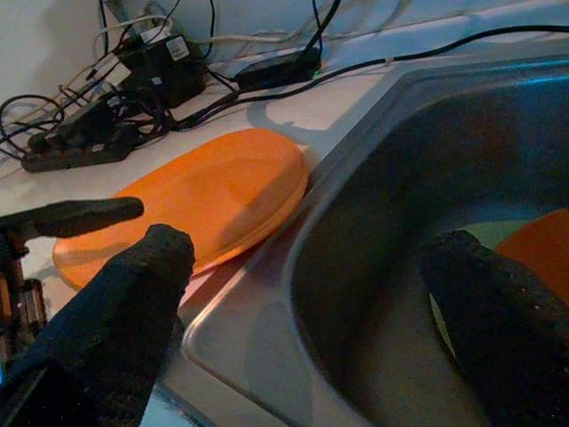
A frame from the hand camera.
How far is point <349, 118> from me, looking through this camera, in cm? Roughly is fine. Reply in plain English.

I'd estimate 39 cm.

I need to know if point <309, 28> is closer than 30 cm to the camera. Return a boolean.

False

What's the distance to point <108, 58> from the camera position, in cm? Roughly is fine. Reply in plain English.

Approximately 64 cm.

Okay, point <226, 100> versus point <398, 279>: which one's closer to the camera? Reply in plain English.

Should be point <398, 279>.

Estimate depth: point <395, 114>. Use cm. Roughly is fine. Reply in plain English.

Estimated at 36 cm.

